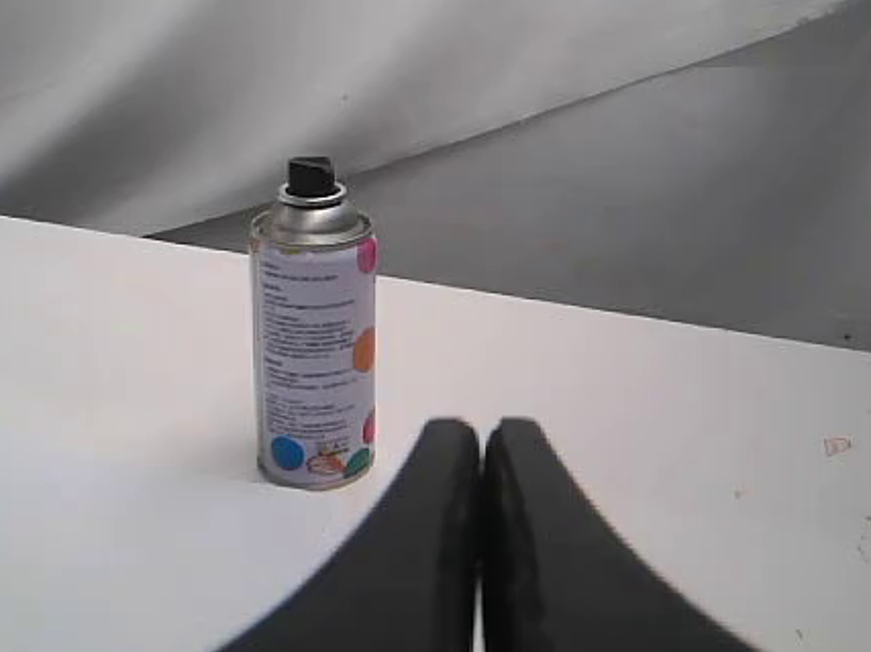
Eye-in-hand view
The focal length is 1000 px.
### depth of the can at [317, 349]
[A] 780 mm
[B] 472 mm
B

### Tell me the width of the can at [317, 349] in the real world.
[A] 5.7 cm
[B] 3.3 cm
A

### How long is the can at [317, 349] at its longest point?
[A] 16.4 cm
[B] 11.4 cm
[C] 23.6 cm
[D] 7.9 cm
A

